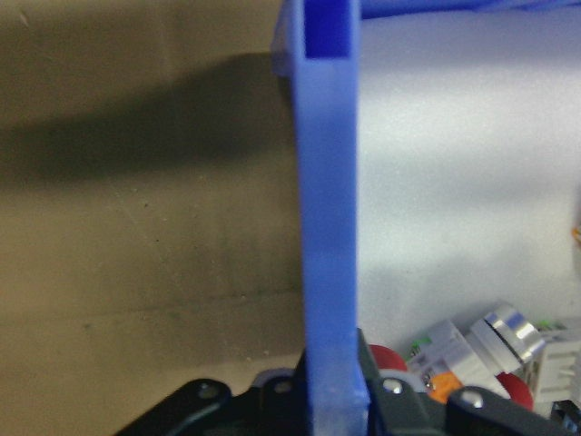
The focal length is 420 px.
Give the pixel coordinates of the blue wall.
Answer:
(328, 227)

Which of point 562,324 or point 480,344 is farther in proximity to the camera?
point 562,324

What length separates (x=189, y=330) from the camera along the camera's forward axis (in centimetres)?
30.0

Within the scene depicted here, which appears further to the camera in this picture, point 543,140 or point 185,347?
point 185,347

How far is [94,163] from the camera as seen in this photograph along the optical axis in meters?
0.251

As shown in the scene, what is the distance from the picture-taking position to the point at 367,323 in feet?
0.967

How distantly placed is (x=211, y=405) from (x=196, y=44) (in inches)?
7.72

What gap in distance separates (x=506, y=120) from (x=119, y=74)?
22.8 centimetres

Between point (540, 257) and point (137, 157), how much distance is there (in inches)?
10.79

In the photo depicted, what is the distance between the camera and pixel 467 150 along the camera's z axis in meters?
0.257

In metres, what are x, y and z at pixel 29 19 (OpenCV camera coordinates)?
(-0.140, -0.105, 0.221)

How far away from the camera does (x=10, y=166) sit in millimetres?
246

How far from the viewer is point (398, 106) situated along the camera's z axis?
244 millimetres

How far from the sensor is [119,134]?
24.7cm

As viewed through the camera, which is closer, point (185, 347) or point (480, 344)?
point (480, 344)

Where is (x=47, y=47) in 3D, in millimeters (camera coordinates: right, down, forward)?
(-133, -92, 227)

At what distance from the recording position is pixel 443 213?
0.271 m

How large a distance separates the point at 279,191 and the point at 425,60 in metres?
0.115
